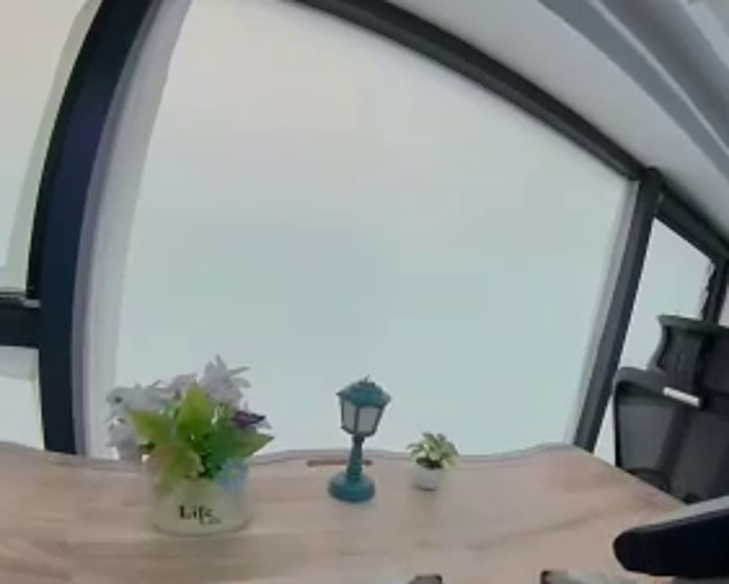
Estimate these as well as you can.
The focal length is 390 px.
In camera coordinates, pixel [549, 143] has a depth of 1177 mm.
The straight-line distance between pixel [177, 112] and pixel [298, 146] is 285 mm.
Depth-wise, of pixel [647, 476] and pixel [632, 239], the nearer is pixel [647, 476].
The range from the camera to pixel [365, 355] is 1046 mm.
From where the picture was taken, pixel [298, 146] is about 969 mm away.
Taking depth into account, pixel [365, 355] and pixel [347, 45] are 802 mm apart.
